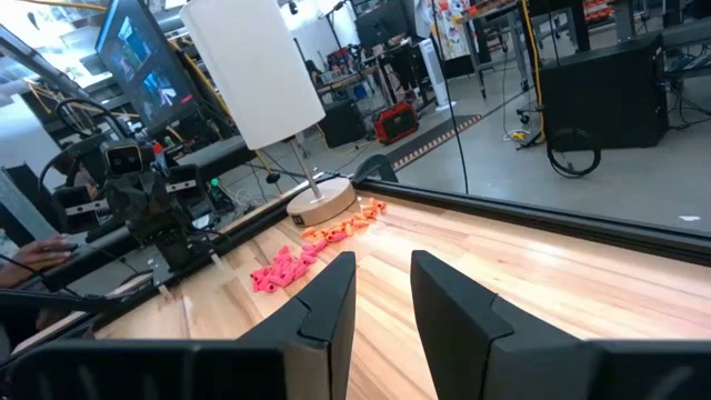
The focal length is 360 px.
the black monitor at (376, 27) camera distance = 4.369 m
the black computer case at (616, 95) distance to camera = 1.938 m
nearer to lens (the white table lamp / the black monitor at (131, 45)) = The white table lamp
